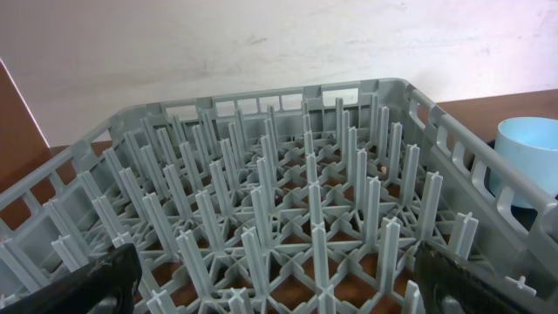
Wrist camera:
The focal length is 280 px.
fingertips—the blue cup at (532, 157) distance (centimetres)? Answer: That's about 31.8cm.
